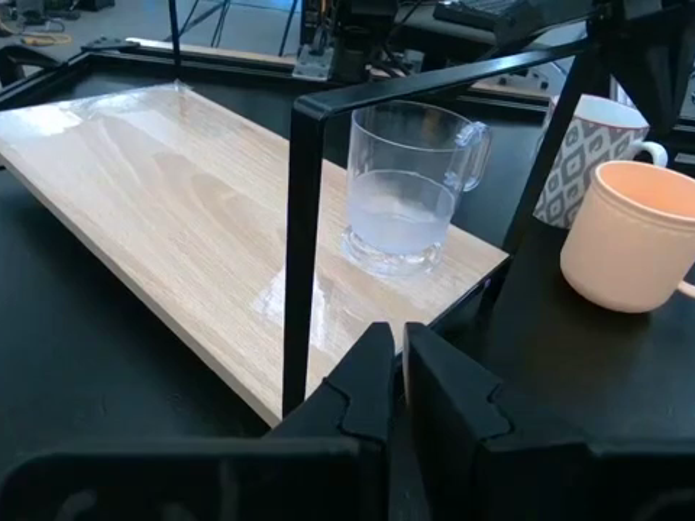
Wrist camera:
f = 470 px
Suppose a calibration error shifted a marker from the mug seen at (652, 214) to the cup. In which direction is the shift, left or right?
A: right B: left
B

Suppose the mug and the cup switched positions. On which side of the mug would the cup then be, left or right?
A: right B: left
A

